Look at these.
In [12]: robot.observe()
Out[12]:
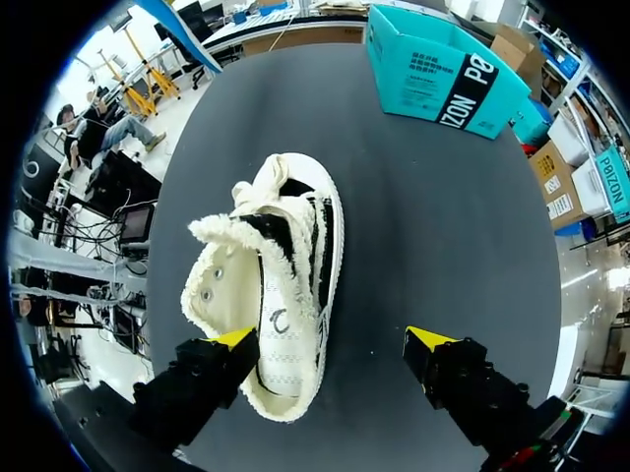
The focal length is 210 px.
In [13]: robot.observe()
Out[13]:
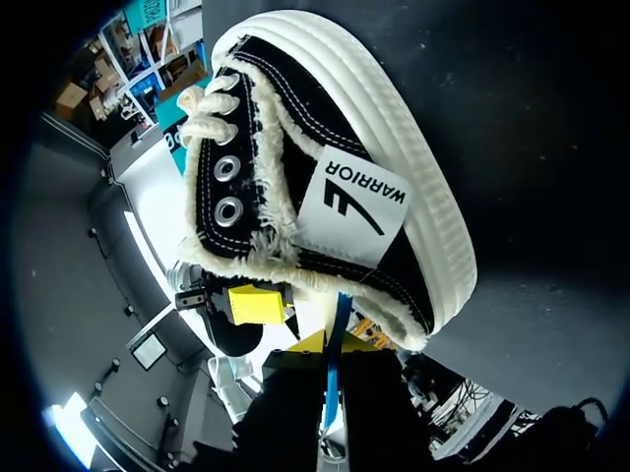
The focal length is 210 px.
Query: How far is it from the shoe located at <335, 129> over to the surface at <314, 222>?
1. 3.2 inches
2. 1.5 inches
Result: 2. 1.5 inches
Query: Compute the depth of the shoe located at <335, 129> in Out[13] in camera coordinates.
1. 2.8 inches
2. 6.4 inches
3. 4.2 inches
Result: 1. 2.8 inches
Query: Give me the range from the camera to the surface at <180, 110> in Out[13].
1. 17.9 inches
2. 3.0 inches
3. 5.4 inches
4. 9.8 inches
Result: 4. 9.8 inches
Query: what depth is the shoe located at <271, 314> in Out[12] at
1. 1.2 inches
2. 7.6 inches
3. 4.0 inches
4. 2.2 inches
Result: 2. 7.6 inches
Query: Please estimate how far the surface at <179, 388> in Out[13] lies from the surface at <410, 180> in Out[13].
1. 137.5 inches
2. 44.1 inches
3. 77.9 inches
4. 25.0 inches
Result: 1. 137.5 inches
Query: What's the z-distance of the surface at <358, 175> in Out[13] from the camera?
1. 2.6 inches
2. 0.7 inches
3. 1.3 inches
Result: 1. 2.6 inches
